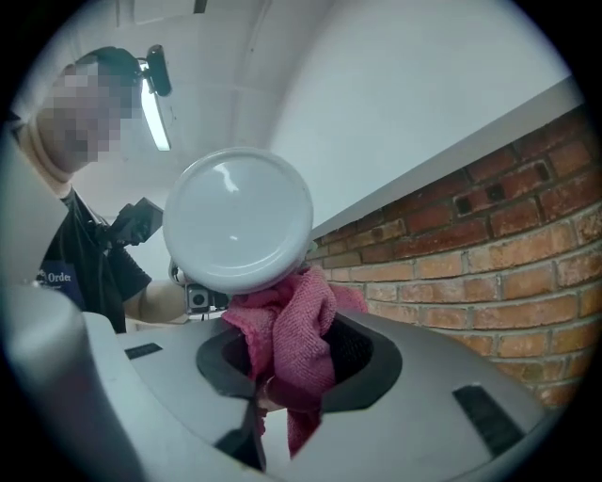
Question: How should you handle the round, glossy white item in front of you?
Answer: Hold it securely but gently, since its smooth surface could slip or chip.

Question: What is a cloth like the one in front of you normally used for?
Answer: It is normally used for wiping, cleaning or drying things.

Question: Estimate the real-world distance between point (370, 232) and the bunched pink cloth at (287, 325). (Unit: inches) Leave out the unit.
Answer: 17.7

Question: Determine whether point (257, 302) or point (396, 227) is closer to the camera.
Answer: point (257, 302)

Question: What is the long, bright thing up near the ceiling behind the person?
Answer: A fluorescent-style light

